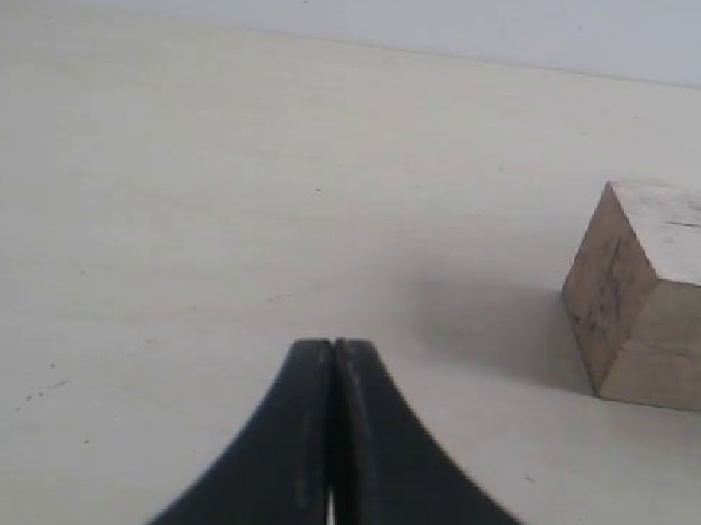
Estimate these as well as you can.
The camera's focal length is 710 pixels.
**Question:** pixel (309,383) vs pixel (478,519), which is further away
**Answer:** pixel (309,383)

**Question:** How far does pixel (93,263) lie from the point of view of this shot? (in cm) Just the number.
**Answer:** 38.2

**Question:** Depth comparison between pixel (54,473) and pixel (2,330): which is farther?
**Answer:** pixel (2,330)

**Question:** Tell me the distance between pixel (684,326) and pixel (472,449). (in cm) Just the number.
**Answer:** 10.5

